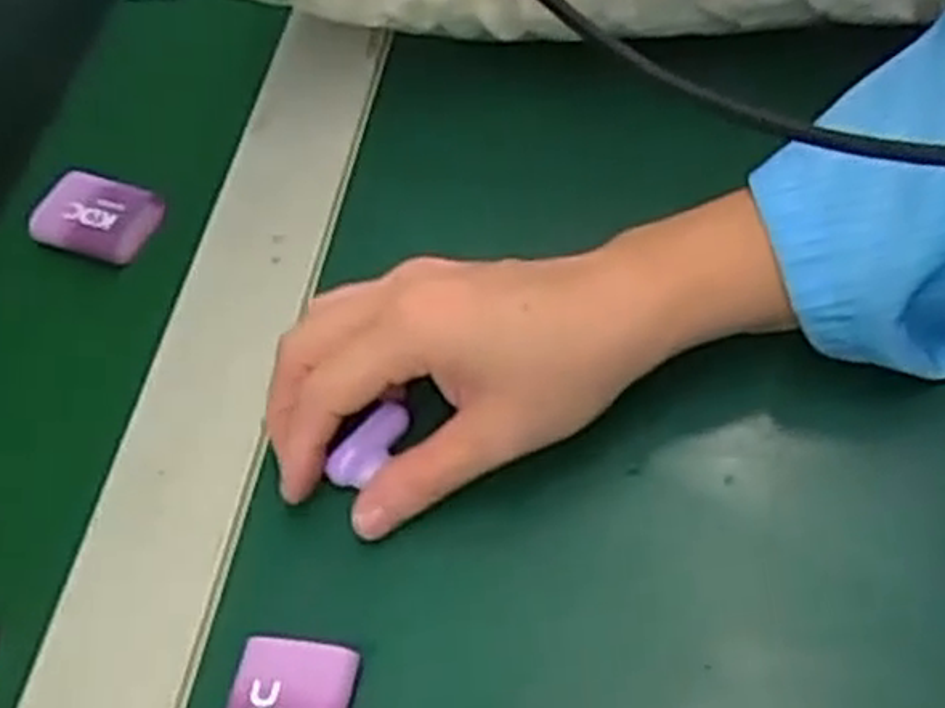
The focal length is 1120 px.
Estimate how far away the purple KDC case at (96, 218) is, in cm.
45.7
